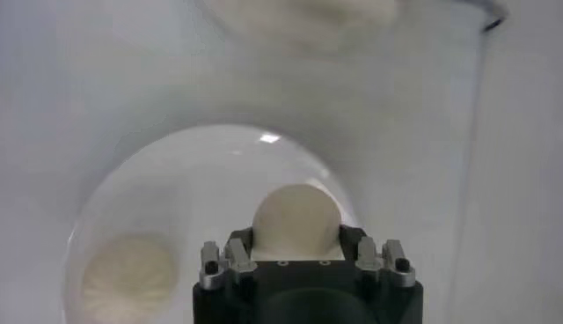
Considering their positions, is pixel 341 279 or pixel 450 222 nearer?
pixel 341 279

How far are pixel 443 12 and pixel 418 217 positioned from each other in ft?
0.963

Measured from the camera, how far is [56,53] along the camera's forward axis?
0.287 m

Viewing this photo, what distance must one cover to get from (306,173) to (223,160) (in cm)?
9.4

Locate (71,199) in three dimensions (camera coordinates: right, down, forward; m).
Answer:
(-0.216, 0.032, 0.292)

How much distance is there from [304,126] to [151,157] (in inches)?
6.94

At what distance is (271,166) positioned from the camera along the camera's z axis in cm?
32.8

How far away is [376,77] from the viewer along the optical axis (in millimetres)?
382

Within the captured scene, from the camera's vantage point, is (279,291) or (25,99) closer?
(279,291)

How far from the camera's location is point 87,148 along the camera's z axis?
295mm

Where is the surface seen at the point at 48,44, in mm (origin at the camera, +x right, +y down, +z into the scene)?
(-234, -122, 285)

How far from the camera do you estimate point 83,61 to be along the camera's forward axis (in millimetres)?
293

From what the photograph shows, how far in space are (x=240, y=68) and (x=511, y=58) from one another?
0.415 metres

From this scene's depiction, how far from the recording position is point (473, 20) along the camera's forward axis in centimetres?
42.3

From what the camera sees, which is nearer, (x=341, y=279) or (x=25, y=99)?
(x=341, y=279)

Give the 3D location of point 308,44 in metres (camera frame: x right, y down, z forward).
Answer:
(0.030, -0.151, 0.356)

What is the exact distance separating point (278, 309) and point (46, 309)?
0.295 metres

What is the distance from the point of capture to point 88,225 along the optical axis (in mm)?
278

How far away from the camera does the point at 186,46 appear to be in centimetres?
31.9

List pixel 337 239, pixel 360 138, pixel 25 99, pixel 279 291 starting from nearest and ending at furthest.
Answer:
pixel 279 291, pixel 337 239, pixel 25 99, pixel 360 138

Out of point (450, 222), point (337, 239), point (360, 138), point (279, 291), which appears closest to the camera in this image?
point (279, 291)

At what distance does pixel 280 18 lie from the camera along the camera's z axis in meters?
0.343

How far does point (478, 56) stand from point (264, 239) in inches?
16.83
